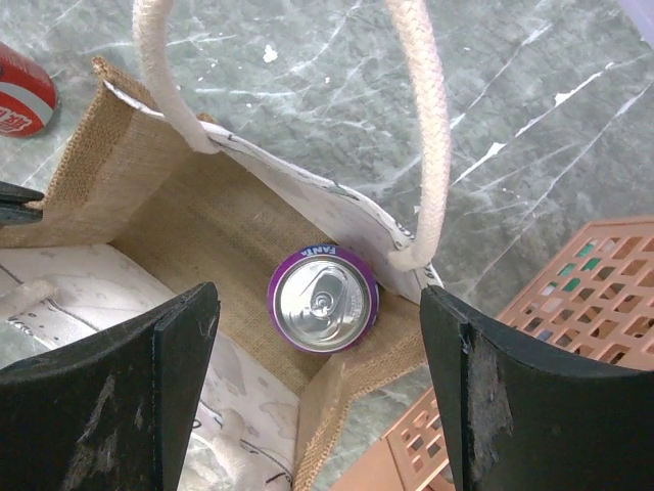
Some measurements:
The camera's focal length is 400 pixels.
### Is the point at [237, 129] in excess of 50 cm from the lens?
no

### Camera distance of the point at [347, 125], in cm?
33.8 cm

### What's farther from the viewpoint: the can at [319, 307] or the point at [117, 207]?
the point at [117, 207]

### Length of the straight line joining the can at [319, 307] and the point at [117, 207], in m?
0.151 m

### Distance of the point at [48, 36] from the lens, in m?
0.334 m

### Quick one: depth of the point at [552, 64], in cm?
34.2 cm

